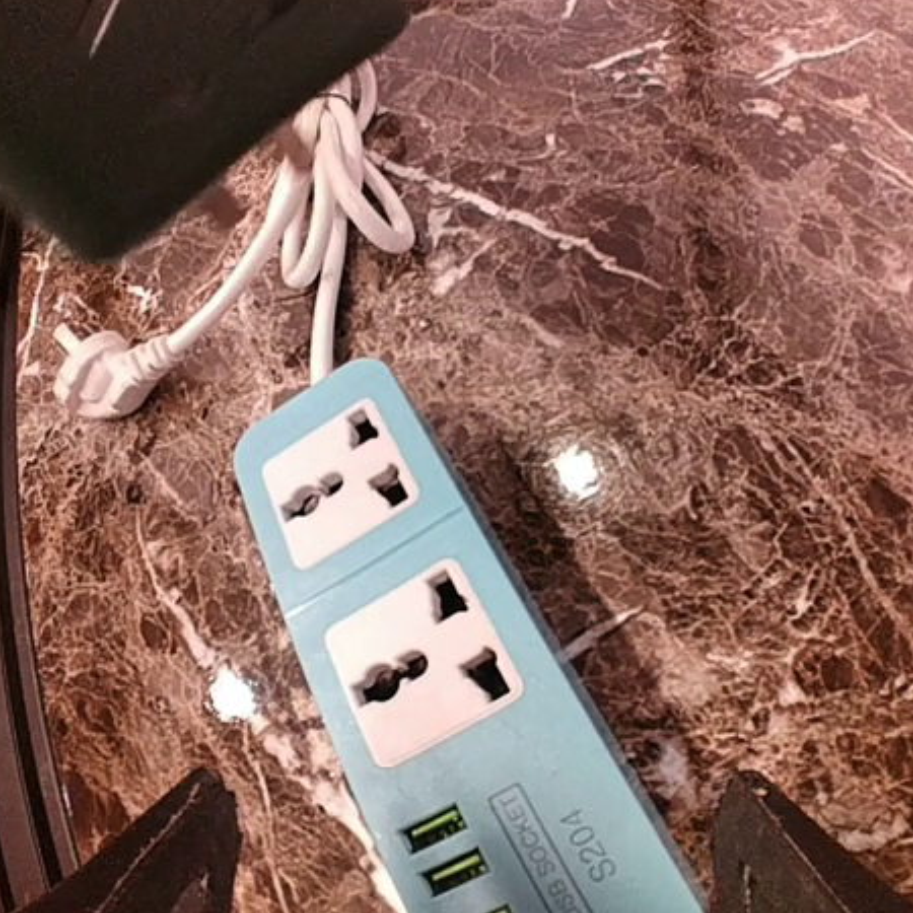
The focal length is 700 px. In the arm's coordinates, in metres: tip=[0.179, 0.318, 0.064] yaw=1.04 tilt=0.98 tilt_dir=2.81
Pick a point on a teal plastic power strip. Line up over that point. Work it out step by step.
Teal plastic power strip: pixel (520, 834)
Going straight down, the gripper lands at: (519, 812)
Offset right in the image: about 0.000 m
Offset up in the image: about -0.004 m
Image right, in the arm's axes = (cos(yaw), sin(yaw)) = (cos(1.04), sin(1.04)) = (0.506, 0.862)
Image up, in the arm's axes = (-sin(yaw), cos(yaw)) = (-0.862, 0.506)
Move = offset right * image right + offset up * image up = 0.000 * (0.506, 0.862) + (-0.004) * (-0.862, 0.506) = (0.003, -0.002) m
Goal = tip + move = (0.179, 0.318) + (0.003, -0.002) = (0.182, 0.316) m
Distance to move = sqrt(0.003^2 + (-0.002)^2) = 0.004 m
Lined up to begin with (within 0.02 m)? 0.004 < 0.02, so yes
